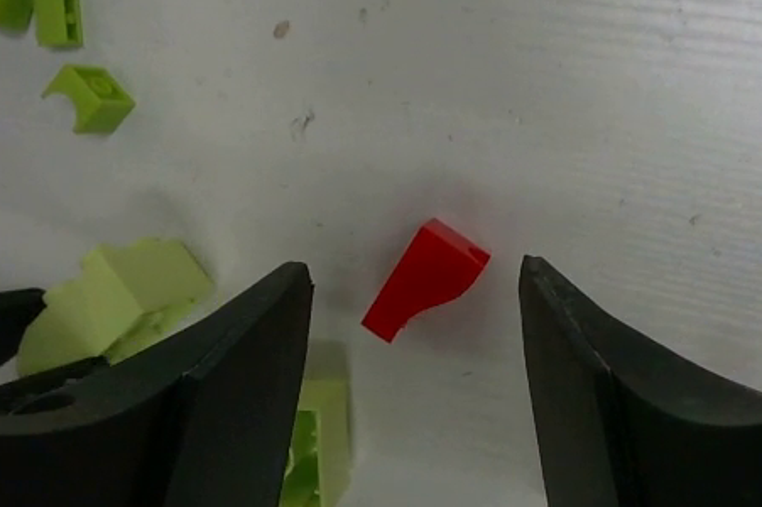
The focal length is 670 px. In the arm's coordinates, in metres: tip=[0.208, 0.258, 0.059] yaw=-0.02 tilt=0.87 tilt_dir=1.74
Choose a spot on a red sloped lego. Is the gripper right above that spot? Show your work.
Red sloped lego: pixel (426, 278)
Where the gripper would land: (436, 260)
Error right in the picture ≈ -0.003 m
Error up in the picture ≈ -0.005 m
Picture right, in the arm's axes = (cos(yaw), sin(yaw)) = (cos(-0.02), sin(-0.02)) = (1.000, -0.020)
Picture up, in the arm's axes = (-sin(yaw), cos(yaw)) = (0.020, 1.000)
Move = error right * picture right + error up * picture up = -0.003 * (1.000, -0.020) + (-0.005) * (0.020, 1.000) = (-0.003, -0.005) m
Target = tip + move = (0.208, 0.258) + (-0.003, -0.005) = (0.205, 0.253) m
Length of the move = sqrt((-0.003)^2 + (-0.005)^2) = 0.006 m
Lined up (within 0.02 m)? 0.006 < 0.02, so yes
